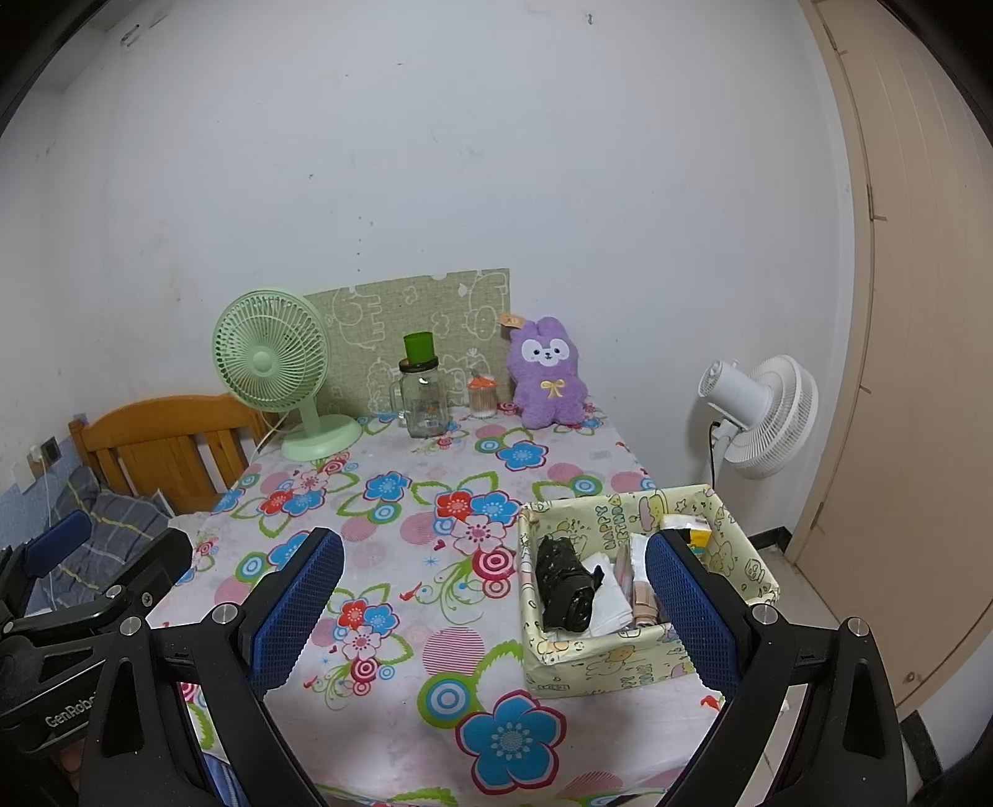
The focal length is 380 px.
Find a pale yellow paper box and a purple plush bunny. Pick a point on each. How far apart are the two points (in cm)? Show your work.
Pale yellow paper box: pixel (636, 657), depth ≈ 21.9 cm
Purple plush bunny: pixel (543, 360), depth ≈ 69.6 cm
Gap in the image plane ≈ 28.3 cm
Depth gap = 69.6 − 21.9 = 47.7 cm
Distance = √(gap in the image plane² + depth gap²) = √(28.3² + 47.7²) = 55.5 cm
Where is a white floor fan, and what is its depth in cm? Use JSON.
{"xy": [767, 407], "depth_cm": 65.9}
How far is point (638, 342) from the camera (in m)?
0.80
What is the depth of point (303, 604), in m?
0.08
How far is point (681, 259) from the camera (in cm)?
72.1
